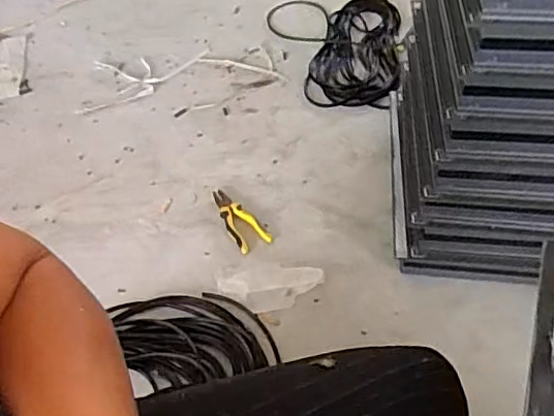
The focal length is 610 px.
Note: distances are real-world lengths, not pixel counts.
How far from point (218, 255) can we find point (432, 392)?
0.77m

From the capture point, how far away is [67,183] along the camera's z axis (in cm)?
138.2

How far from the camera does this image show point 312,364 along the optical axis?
510 mm

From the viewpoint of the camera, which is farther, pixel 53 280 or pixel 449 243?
pixel 449 243

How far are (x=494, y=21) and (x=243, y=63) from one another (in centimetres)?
95.1

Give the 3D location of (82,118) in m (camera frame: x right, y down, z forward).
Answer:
(-0.486, -0.225, 1.494)

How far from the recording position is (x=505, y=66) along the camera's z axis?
86.6 cm

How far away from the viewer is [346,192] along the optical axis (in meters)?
1.37

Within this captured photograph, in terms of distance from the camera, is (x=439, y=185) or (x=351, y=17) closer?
(x=439, y=185)

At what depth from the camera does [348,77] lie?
162.1 centimetres

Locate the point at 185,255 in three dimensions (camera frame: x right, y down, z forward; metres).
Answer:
(-0.186, 0.097, 1.223)

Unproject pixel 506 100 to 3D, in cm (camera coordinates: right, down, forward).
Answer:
(33.0, -15.5, 90.1)

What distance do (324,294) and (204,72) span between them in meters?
0.79

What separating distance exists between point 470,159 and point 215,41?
103.7 centimetres

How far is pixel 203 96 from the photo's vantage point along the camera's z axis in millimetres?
1576

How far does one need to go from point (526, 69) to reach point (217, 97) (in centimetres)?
85.6

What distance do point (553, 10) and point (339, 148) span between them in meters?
0.68

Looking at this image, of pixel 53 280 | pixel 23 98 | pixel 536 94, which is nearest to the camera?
pixel 53 280

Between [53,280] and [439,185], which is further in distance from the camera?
[439,185]

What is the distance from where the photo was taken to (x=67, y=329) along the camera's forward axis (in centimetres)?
32.0

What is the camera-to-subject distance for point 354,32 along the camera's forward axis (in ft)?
5.70

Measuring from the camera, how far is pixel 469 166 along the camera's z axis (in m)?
1.00

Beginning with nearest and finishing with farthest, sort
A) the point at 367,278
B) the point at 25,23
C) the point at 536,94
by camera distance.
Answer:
the point at 536,94
the point at 367,278
the point at 25,23
